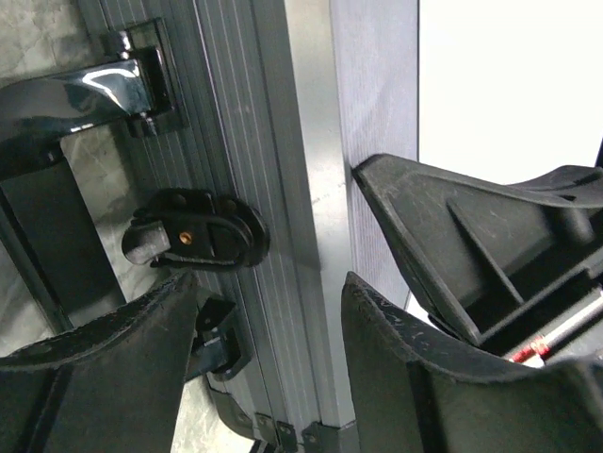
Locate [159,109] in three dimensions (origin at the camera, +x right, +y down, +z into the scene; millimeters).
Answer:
(-49, -40, 139)

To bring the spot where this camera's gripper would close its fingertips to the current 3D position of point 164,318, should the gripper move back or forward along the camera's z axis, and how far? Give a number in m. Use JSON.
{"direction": "back", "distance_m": 0.043}

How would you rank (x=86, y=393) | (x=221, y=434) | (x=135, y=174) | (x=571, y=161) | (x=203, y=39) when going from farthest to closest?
(x=571, y=161) → (x=221, y=434) → (x=135, y=174) → (x=203, y=39) → (x=86, y=393)

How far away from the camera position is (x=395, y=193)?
0.154 m

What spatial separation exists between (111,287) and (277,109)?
90 millimetres

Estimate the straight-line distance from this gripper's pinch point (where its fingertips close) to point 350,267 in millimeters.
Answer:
37

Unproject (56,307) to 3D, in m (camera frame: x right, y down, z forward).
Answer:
(-0.086, 0.028, 0.137)

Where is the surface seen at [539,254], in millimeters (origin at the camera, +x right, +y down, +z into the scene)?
(98, 11, 171)

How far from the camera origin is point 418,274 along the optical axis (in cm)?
16.4

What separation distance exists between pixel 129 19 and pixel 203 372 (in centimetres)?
14.8

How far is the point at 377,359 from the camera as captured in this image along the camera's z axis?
0.091 metres

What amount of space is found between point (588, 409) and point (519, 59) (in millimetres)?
377

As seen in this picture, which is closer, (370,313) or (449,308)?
(370,313)

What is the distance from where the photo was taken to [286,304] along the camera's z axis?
17.7 centimetres

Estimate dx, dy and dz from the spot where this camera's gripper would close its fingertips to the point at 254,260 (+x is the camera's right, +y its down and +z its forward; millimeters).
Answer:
(-7, -4, 19)

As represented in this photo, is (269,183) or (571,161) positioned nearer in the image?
(269,183)

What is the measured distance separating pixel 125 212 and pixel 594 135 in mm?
388

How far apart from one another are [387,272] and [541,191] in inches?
3.56

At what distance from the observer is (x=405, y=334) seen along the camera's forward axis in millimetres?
88

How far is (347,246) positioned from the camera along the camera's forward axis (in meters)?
0.162

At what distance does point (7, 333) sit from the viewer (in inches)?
5.36

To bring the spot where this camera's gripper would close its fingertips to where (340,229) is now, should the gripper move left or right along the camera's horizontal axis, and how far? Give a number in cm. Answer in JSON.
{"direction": "right", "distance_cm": 2.7}

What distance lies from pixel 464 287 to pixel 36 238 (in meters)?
0.158

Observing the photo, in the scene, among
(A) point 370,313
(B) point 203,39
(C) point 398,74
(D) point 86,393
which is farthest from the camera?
(C) point 398,74

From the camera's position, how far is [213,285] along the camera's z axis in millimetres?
188

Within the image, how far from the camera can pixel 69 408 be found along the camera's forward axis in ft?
0.195
